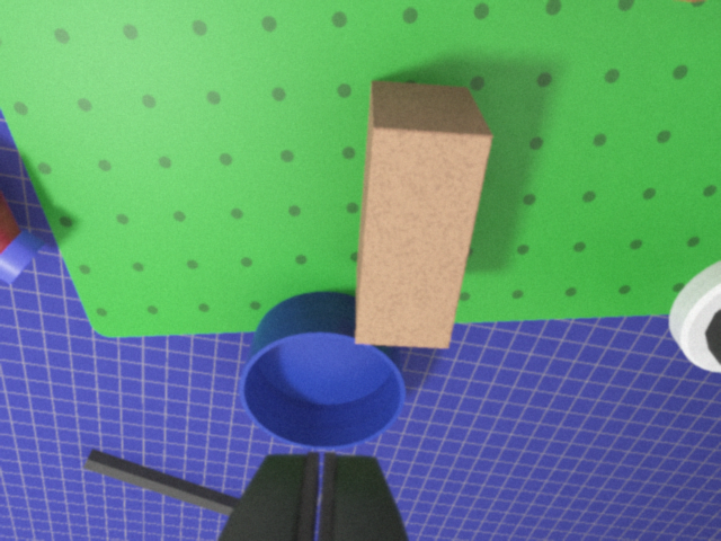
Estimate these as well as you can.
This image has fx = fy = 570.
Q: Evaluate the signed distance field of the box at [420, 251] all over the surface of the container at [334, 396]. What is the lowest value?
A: Around 0.7in
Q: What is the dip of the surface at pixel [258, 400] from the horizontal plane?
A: Around 88°
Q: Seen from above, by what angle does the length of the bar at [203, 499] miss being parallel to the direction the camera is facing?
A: Around 59°
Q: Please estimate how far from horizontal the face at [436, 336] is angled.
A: Around 0°
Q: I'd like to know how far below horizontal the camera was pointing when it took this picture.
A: Around 56°
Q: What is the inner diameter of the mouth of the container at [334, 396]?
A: Around 4.0in
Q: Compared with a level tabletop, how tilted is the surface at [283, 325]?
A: Around 88°
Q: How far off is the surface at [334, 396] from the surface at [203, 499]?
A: Around 6.7in
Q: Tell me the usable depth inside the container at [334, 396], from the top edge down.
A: Around 1.5in
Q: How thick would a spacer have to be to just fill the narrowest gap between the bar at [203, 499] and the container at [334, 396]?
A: Around 5.6in
